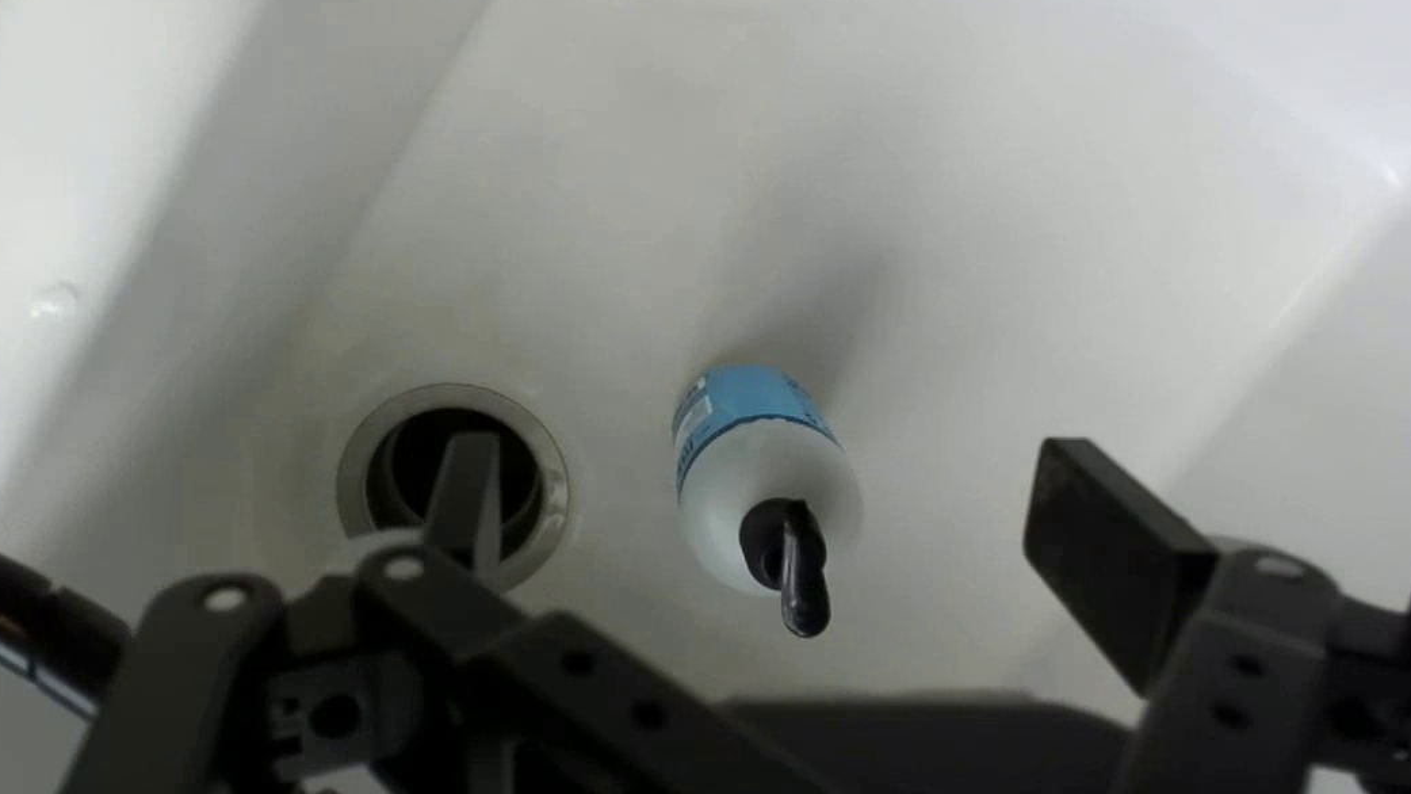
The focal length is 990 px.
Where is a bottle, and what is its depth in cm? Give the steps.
Location: (765, 484)
Edge pixels: (679, 506), (859, 496)
Span in the image = √((859 - 679)² + (506 - 496)²) = 180 px
Physical span ≈ 6.5 cm
Depth = focal length × physical span / span in the image = 990 × 6.5 / 180 = 35.8 cm
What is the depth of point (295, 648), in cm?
11.0
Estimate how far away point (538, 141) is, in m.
0.44
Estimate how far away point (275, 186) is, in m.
0.30
